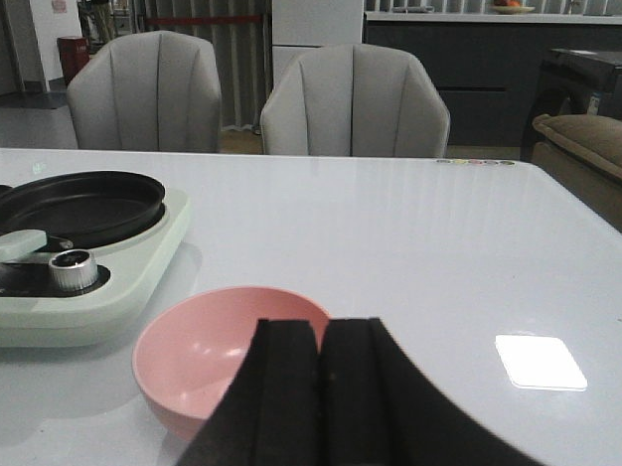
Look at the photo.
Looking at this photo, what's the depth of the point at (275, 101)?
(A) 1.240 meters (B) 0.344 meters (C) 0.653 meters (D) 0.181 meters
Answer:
(A)
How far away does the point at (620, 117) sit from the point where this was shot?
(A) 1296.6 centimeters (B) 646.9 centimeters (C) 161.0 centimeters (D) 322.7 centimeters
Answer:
(C)
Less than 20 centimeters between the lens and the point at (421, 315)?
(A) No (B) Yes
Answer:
(A)
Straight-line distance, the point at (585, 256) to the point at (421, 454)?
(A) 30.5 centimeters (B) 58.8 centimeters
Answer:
(B)
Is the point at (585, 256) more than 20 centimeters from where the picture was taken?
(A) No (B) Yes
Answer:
(B)
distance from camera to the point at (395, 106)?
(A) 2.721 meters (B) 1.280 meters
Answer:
(B)
